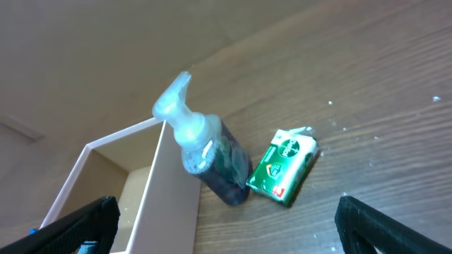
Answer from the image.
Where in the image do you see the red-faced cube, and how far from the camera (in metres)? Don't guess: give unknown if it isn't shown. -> unknown
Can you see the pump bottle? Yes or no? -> yes
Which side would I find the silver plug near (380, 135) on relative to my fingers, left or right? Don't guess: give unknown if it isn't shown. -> unknown
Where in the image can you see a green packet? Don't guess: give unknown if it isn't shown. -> (287, 169)
